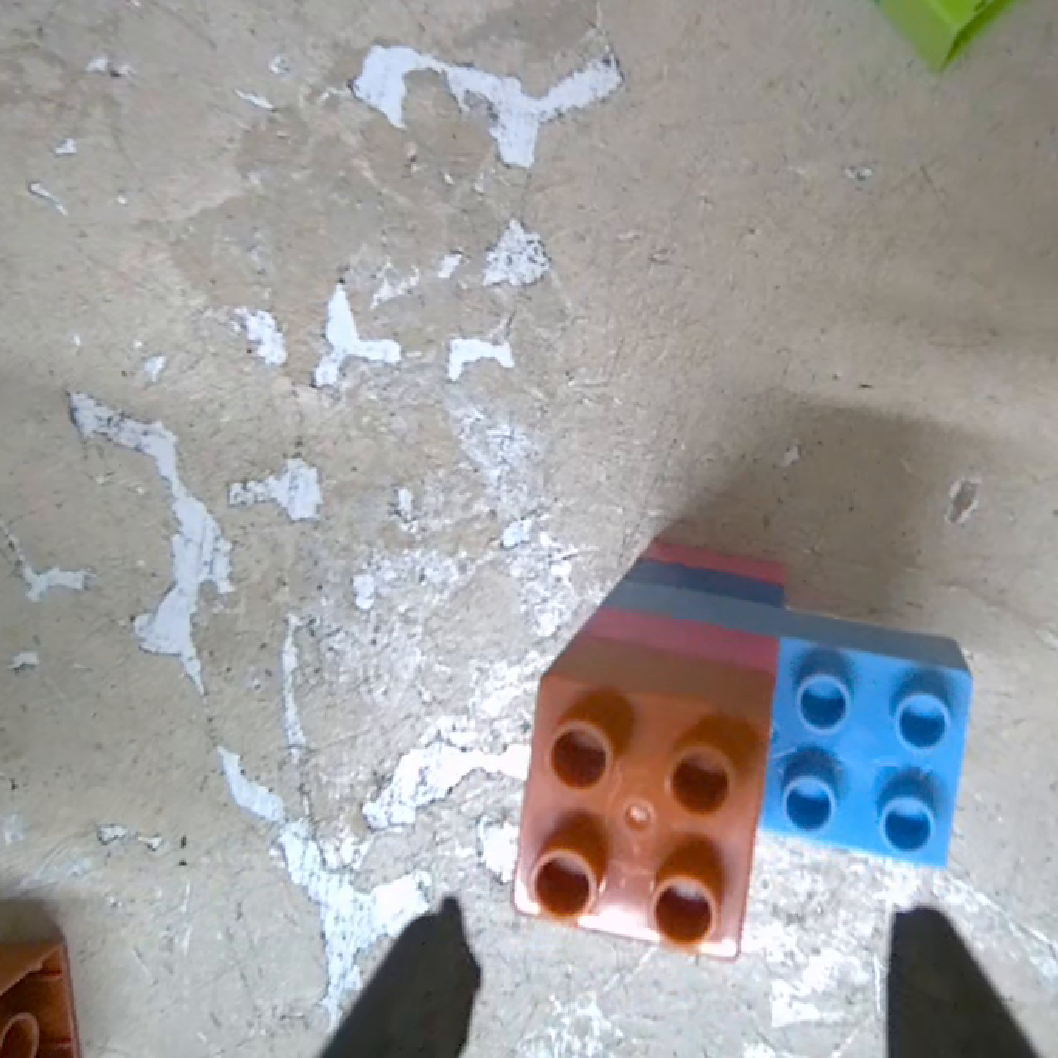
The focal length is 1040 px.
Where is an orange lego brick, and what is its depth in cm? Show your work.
Location: (647, 741)
Opposite edges: (528, 775), (760, 814)
Size in the image = sqrt((760 - 528)**2 + (814 - 775)**2) = 235 px
Actual size ~ 3.1 cm
Distance = focal length * actual size / size in the image = 1040 * 3.1 / 235 = 13.7 cm
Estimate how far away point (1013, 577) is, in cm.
22.6
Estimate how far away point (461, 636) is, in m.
0.243
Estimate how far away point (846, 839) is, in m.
0.174
